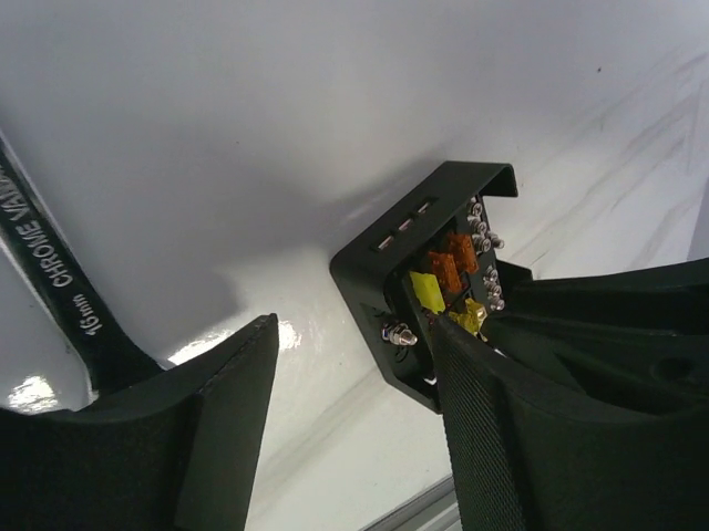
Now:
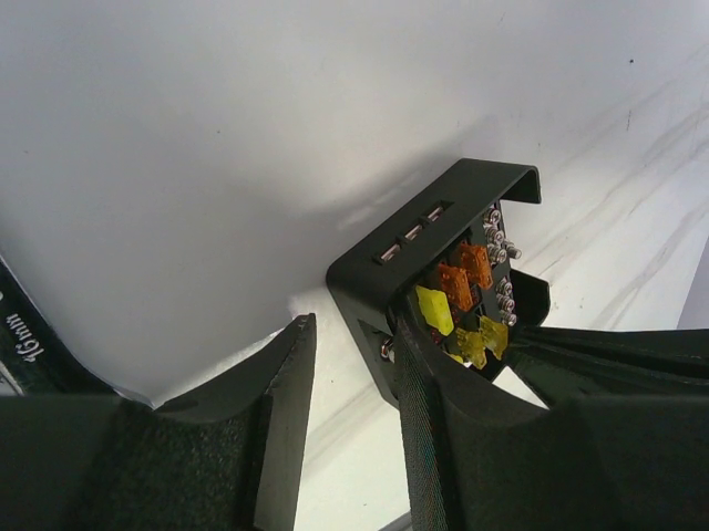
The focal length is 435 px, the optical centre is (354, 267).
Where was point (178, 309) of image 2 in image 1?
[207, 293]
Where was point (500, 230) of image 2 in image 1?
[483, 221]
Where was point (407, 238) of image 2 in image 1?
[400, 230]
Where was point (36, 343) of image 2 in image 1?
[95, 319]
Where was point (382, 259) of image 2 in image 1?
[379, 248]
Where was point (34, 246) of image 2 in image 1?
[93, 238]
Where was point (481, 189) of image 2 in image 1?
[462, 185]
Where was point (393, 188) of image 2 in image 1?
[387, 188]
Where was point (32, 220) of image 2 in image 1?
[91, 217]
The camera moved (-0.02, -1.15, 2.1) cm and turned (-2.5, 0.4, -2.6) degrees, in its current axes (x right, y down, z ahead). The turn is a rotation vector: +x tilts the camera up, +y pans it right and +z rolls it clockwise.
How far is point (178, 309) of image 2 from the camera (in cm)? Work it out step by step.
Same point in image 1: (207, 293)
Lens distortion: small
Corrected for the turn = (207, 293) rotated by (2.5, -0.4, 2.6) degrees = (203, 267)
Shift in y = 267 - 309 = -42 px
Pixels from centre = 267 - 267 = 0 px
Depth = (focal length * move down - pixels from centre * move ahead) / shift = (435 * (-1.15) - 0 * 2.1) / (-42) = (-500.25 - 0) / (-42) = -500.25 / (-42) = 11.9 cm
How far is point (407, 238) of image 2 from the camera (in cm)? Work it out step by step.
Same point in image 1: (400, 230)
Lens distortion: small
Corrected for the turn = (400, 230) rotated by (2.5, -0.4, 2.6) degrees = (399, 213)
Shift in y = 213 - 238 = -25 px
Pixels from centre = 213 - 267 = -54 px
Depth = (focal length * move down - pixels from centre * move ahead) / shift = (435 * (-1.15) - (-54) * 2.1) / (-25) = (-500.25 - (-113.4)) / (-25) = -386.85 / (-25) = 15.5 cm
